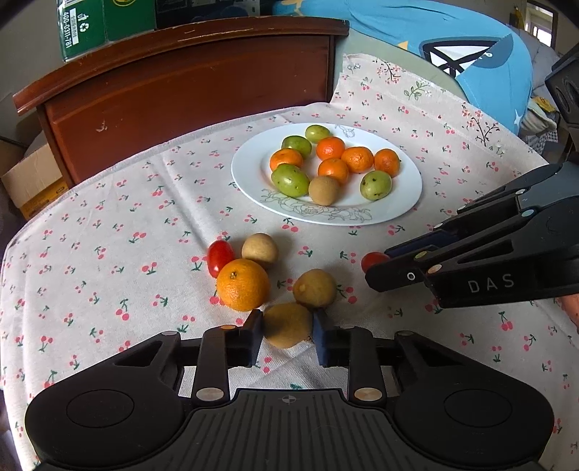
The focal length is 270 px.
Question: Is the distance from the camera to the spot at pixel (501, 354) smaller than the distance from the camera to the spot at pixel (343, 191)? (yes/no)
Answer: yes

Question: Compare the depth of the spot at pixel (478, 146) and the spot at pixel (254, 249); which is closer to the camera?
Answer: spot at pixel (254, 249)

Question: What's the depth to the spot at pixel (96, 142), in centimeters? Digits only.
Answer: 25.1

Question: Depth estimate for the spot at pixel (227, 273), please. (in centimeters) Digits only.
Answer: 16.5

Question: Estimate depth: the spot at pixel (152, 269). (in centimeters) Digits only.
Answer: 19.7

